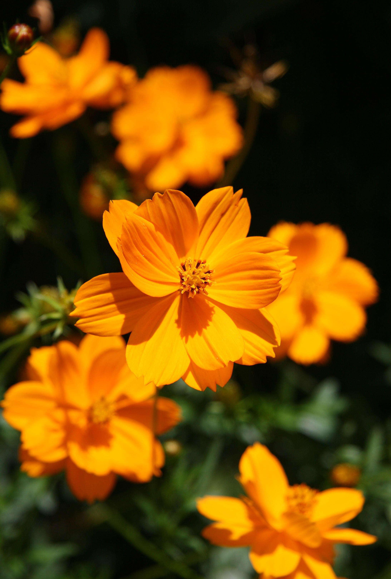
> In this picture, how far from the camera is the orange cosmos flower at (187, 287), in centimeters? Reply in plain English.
From the lens, the orange cosmos flower at (187, 287) is about 19.6 cm away.
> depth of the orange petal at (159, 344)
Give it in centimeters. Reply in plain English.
From the viewpoint of this photo, the orange petal at (159, 344) is 19.0 cm away.
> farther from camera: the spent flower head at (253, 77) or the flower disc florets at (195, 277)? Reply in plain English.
Of the two, the spent flower head at (253, 77) and the flower disc florets at (195, 277), the farther is the spent flower head.
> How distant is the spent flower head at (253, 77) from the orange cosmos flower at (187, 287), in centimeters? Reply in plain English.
distance from the orange cosmos flower at (187, 287) to the spent flower head at (253, 77) is roughly 8.7 cm
